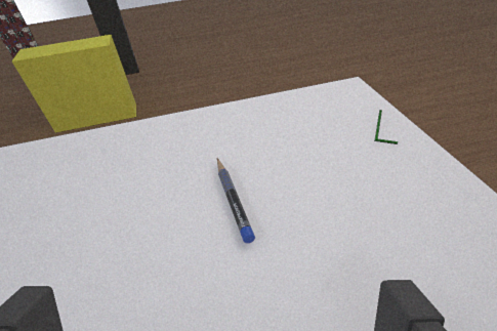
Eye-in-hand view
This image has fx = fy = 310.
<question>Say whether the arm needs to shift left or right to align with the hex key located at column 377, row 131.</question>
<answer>Right</answer>
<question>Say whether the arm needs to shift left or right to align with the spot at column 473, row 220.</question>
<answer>Right</answer>
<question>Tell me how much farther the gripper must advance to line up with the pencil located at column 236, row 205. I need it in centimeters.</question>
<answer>17.1 cm</answer>
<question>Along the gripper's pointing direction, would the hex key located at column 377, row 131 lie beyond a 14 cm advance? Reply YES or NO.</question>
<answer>YES</answer>
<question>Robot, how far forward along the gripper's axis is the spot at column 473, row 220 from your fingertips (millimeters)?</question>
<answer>148 mm</answer>
